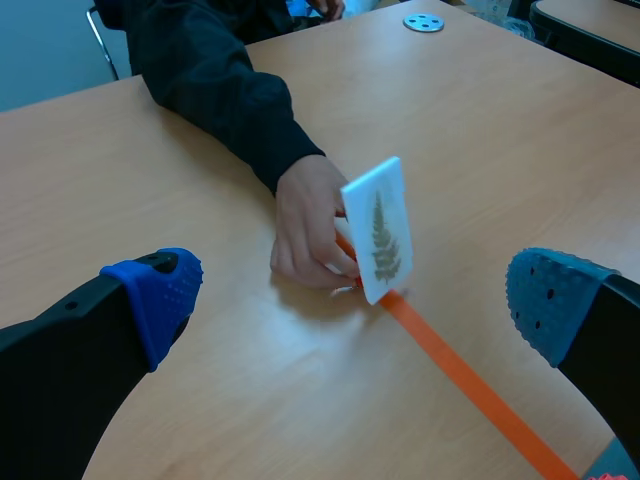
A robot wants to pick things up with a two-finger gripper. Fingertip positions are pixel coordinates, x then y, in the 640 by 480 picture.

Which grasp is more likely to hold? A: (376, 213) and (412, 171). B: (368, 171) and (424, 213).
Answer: B

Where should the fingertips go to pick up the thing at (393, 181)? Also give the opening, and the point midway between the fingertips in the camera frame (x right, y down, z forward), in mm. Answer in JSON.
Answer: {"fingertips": [[328, 199], [417, 212]], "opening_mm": 66, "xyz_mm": [37, -31, 293]}

